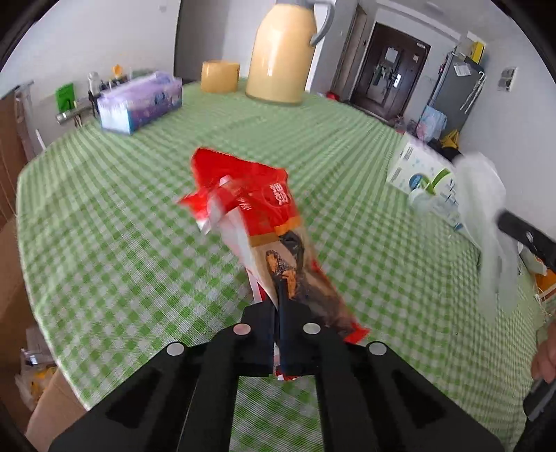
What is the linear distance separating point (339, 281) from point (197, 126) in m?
0.286

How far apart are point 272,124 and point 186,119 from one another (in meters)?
0.143

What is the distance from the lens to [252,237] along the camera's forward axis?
0.327ft

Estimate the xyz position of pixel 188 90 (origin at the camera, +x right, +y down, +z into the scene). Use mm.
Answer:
(-213, -350, 406)

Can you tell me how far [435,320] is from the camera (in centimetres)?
14.5

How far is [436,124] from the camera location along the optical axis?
166.6cm

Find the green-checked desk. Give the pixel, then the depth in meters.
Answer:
(122, 216), 0.155 meters

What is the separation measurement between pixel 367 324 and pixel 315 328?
0.084m

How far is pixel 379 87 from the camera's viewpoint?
10.675 ft

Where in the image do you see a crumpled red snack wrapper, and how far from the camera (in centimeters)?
(257,209), 10.6 centimeters

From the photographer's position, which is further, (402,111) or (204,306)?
(402,111)

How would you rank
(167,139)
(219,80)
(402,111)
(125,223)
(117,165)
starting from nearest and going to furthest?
(125,223), (117,165), (167,139), (219,80), (402,111)

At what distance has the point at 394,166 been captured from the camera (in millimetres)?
253

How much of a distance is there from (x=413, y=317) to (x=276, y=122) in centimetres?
33.8

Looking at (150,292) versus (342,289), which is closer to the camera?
(150,292)

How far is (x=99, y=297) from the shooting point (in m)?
0.108

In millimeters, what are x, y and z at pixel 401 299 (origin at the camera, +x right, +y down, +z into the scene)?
(108, 57, 154)

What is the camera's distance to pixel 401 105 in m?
3.238

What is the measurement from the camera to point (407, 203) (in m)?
0.252
